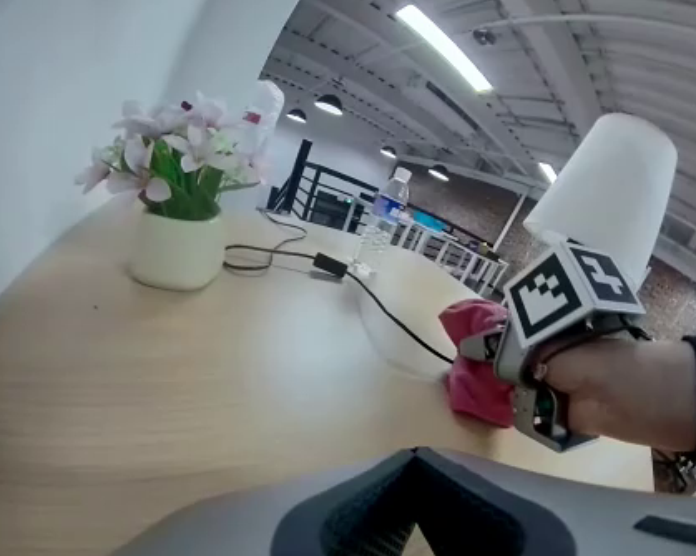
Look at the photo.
distance from camera to the spot at pixel <505, 440>? A rough figure will do. 20 cm.
Camera distance of the spot at pixel <249, 420>? A rough figure will do. 16 cm.
Compare the spot at pixel <572, 133> with the spot at pixel <600, 414>: which one is closer to the camera? The spot at pixel <600, 414>.
Quick one: depth of the spot at pixel <568, 138>? A rough figure will do. 261 cm.
I'm trying to figure out if the spot at pixel <492, 417> or the spot at pixel <593, 213> is closer to the camera. Which? The spot at pixel <593, 213>.
